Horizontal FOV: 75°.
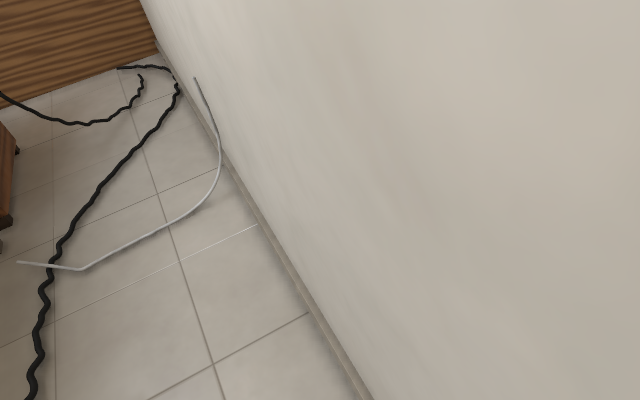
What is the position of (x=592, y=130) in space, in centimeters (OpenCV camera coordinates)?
(9.1, -2.3, 14.0)

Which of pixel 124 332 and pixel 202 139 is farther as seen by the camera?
pixel 202 139

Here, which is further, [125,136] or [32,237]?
[125,136]

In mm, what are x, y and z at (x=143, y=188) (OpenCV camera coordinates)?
(-708, -46, 1688)

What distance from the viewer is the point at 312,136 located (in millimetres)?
443

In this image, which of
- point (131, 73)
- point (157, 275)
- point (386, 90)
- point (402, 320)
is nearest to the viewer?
point (386, 90)

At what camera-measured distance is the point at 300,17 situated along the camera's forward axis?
32.9cm

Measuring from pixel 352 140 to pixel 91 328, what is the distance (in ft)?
3.987

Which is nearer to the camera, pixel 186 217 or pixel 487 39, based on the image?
pixel 487 39

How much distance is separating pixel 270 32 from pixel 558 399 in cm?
37.8

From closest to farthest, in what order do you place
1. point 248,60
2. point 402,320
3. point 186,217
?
1. point 402,320
2. point 248,60
3. point 186,217

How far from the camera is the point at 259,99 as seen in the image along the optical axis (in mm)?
607

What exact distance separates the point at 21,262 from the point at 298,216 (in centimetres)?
120.4

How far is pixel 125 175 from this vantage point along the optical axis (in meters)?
1.775

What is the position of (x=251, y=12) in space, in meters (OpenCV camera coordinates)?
(-0.073, -0.199, 0.447)

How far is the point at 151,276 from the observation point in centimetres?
134.6

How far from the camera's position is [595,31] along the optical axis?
0.125 meters

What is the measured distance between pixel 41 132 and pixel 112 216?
3.201ft

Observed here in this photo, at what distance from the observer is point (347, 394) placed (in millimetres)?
982

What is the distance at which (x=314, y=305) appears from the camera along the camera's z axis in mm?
1075

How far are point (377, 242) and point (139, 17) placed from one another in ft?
8.766

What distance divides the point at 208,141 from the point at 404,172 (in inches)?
66.24

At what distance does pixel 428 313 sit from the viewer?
1.179 ft
